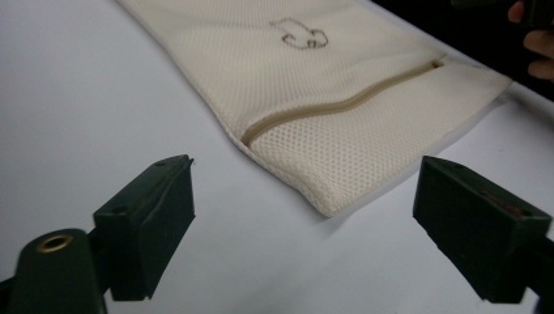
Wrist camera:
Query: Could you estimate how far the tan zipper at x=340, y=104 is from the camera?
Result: 24.1 cm.
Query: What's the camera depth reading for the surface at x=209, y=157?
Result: 19.0 cm.
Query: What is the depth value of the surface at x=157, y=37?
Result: 26.2 cm.
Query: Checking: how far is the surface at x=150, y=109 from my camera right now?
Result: 20.9 cm.
